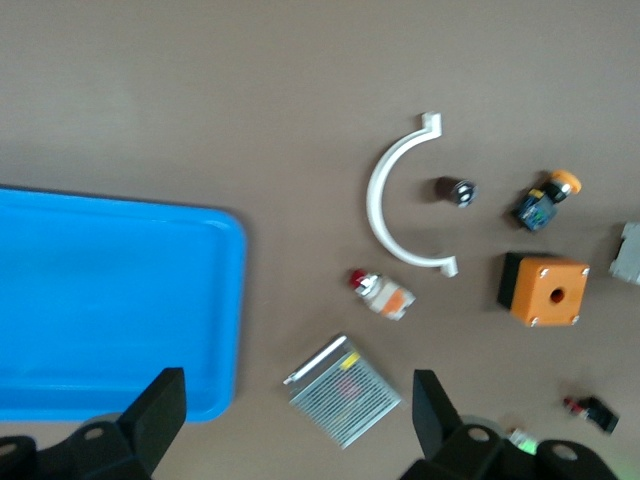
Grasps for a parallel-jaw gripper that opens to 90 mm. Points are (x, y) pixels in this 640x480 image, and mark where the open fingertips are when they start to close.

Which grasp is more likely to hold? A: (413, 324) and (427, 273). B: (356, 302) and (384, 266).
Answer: B

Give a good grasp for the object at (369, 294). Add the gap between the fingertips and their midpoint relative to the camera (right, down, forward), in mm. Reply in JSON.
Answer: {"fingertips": [[364, 308], [391, 270]], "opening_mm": 59, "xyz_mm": [69, 57, 489]}

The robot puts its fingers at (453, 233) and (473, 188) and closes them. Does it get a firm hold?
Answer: No

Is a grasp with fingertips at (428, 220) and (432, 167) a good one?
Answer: No

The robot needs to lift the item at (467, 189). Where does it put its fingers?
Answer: [[444, 211], [457, 169]]

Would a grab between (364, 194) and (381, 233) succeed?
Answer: No

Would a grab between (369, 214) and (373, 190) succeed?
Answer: No

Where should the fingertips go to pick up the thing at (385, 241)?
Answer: [[358, 215], [385, 209]]

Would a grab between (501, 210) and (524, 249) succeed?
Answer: No

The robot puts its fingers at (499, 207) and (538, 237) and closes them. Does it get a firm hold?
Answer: No

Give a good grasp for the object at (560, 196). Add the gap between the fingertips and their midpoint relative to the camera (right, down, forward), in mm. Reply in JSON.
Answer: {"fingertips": [[537, 168], [570, 201]], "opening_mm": 70, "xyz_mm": [296, -75, 492]}

